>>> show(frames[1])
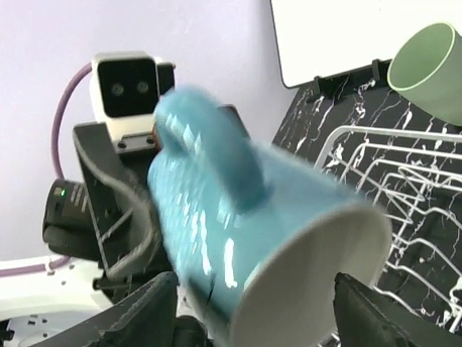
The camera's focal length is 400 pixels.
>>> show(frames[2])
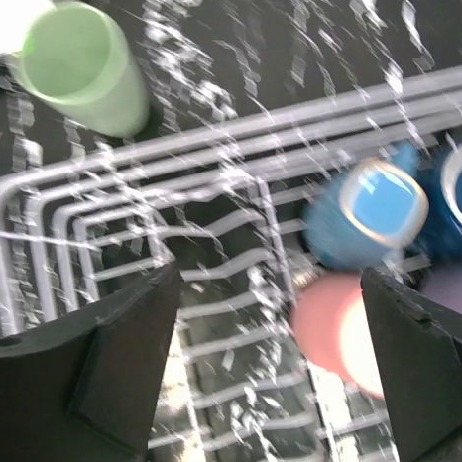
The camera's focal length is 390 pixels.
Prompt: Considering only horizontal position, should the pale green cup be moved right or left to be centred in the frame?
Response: Right

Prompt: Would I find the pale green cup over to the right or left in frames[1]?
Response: Right

